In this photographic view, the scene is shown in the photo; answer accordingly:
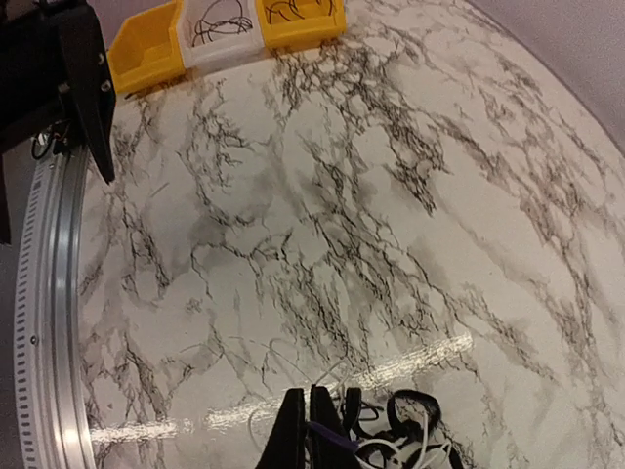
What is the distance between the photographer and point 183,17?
421mm

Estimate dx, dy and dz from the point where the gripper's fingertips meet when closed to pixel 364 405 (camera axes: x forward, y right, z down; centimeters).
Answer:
(14.3, 4.6, 8.3)

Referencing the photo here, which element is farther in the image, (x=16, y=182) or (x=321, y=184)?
(x=16, y=182)

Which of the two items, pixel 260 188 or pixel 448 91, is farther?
pixel 448 91

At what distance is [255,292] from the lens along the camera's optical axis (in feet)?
0.956

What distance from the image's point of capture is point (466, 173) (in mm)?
319

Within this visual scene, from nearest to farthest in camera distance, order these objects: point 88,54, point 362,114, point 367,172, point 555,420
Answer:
1. point 88,54
2. point 555,420
3. point 367,172
4. point 362,114

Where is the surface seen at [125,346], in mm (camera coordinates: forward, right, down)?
(281, -172, 110)

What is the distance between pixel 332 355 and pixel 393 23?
1.636 ft

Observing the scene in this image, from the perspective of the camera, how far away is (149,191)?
1.189 ft

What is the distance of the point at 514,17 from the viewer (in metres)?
0.427

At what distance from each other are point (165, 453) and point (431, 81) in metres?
0.506

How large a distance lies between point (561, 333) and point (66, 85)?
41.2cm

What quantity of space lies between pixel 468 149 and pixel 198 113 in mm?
335

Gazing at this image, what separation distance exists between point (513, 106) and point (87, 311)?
560 mm

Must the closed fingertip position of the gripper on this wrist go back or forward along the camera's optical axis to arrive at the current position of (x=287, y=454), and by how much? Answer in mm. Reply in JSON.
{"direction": "back", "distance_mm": 33}

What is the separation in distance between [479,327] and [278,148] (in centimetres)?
27.1

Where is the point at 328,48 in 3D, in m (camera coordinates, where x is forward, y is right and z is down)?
(0.445, 0.035, -0.270)

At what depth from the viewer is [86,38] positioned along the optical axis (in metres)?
0.113

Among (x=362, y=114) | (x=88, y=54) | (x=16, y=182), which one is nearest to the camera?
(x=88, y=54)

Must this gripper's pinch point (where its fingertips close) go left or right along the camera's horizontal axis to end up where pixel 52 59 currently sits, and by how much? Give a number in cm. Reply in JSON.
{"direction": "left", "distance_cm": 12.7}

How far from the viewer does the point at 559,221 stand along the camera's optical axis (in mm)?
280

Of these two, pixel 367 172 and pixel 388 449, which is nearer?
pixel 388 449

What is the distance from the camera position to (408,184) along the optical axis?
321mm

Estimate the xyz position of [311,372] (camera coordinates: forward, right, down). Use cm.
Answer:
(25.4, 0.5, 11.2)

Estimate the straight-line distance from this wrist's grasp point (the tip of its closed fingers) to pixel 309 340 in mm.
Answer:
177

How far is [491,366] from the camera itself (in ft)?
0.766
